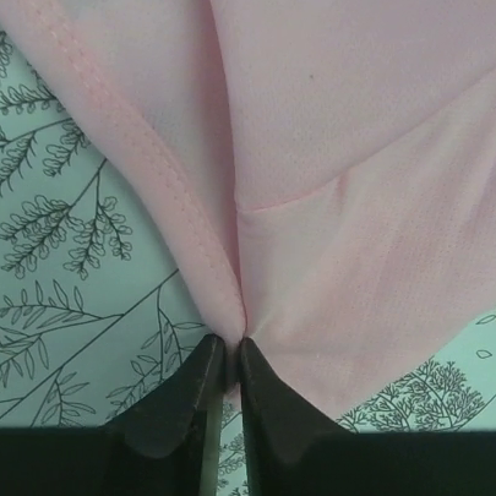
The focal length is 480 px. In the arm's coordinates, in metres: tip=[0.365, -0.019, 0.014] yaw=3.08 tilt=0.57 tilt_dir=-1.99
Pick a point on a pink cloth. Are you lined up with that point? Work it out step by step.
Pink cloth: pixel (360, 167)
Where the gripper would land: (228, 345)
Gap right in the image ≈ 0.040 m
Gap up in the image ≈ 0.054 m
Image right, in the arm's axes = (cos(yaw), sin(yaw)) = (cos(3.08), sin(3.08)) = (-0.998, 0.062)
Image up, in the arm's axes = (-sin(yaw), cos(yaw)) = (-0.062, -0.998)
Move = gap right × image right + gap up × image up = 0.040 × (-0.998, 0.062) + 0.054 × (-0.062, -0.998) = (-0.043, -0.051) m
New position = tip + move = (0.365, -0.019) + (-0.043, -0.051) = (0.322, -0.070) m
Length of the move = √((-0.043)² + (-0.051)²) = 0.067 m
Lined up (within 0.02 m)? 0.067 ≥ 0.02, so no
